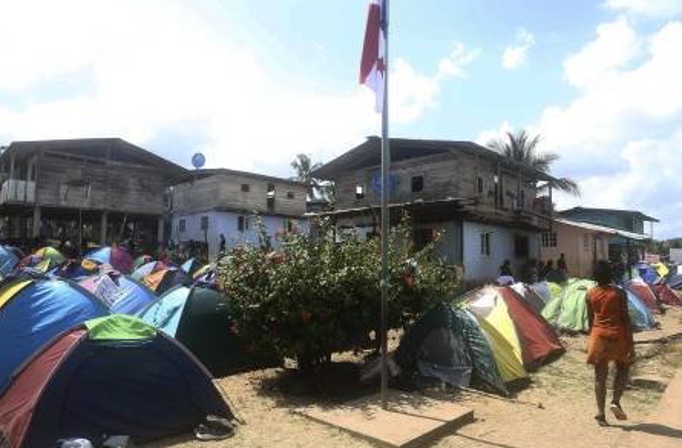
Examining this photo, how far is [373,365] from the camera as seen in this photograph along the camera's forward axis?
7.99m

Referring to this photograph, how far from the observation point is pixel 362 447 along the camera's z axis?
5368mm

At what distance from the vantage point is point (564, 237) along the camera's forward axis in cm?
2948

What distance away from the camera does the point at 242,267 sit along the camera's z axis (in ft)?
23.8

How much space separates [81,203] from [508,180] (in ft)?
65.9

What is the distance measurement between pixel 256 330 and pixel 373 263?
1.72m

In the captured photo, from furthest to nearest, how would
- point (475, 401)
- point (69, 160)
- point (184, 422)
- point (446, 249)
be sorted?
point (69, 160)
point (446, 249)
point (475, 401)
point (184, 422)

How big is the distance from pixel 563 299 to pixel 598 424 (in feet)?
25.6

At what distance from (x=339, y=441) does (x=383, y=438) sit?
467 millimetres

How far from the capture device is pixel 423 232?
22681 mm

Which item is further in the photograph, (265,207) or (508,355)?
(265,207)

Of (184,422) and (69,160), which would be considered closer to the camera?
(184,422)

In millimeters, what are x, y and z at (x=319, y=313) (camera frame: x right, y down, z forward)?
(-260, 1093, 6904)

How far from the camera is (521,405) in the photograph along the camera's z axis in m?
7.02

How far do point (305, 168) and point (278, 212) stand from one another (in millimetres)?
15636

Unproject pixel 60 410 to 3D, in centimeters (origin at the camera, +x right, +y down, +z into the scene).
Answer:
(-251, 167, 509)

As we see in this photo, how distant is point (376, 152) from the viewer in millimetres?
25777

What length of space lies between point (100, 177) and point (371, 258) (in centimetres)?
2280

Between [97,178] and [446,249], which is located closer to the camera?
[446,249]

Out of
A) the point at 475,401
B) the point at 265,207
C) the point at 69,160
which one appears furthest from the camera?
the point at 265,207

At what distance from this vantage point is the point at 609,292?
6.13 metres

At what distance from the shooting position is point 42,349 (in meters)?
5.63

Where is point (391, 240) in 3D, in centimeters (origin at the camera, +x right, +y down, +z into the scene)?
(75, 24, 833)
